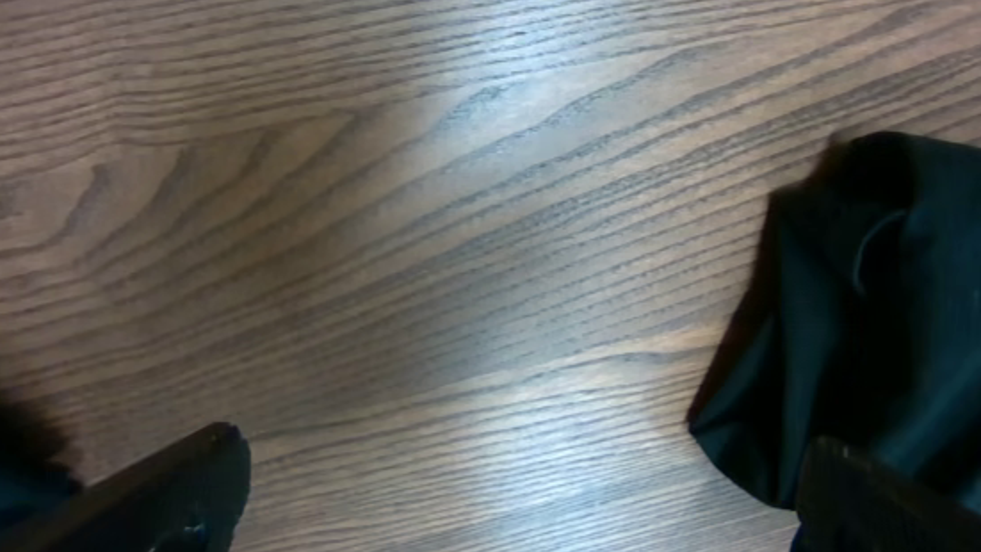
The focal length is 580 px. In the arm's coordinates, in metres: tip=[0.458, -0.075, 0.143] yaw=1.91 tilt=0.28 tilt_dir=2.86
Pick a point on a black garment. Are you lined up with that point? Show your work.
Black garment: pixel (919, 355)
Spot straight below the gripper: (466, 253)
Gap right in the image ≈ 0.166 m
Gap up in the image ≈ -0.032 m
Image right, in the arm's axes = (cos(yaw), sin(yaw)) = (cos(1.91), sin(1.91)) = (-0.333, 0.943)
Image up, in the arm's axes = (-sin(yaw), cos(yaw)) = (-0.943, -0.333)
Move = gap right × image right + gap up × image up = 0.166 × (-0.333, 0.943) + (-0.032) × (-0.943, -0.333) = (-0.025, 0.167) m
New position = tip + move = (0.458, -0.075) + (-0.025, 0.167) = (0.433, 0.092) m
Distance to move = √((-0.025)² + 0.167²) = 0.169 m
Lined up (within 0.02 m)? 0.169 ≥ 0.02, so no
